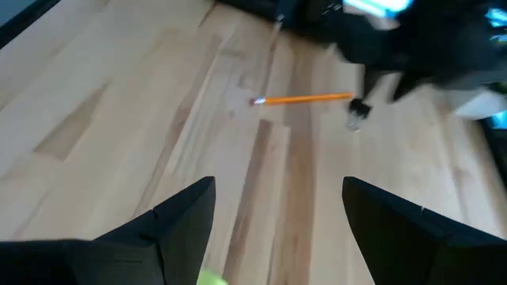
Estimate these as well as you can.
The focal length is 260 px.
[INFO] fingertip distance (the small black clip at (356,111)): 13 inches
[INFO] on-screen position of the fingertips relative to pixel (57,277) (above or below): above
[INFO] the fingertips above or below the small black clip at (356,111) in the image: below
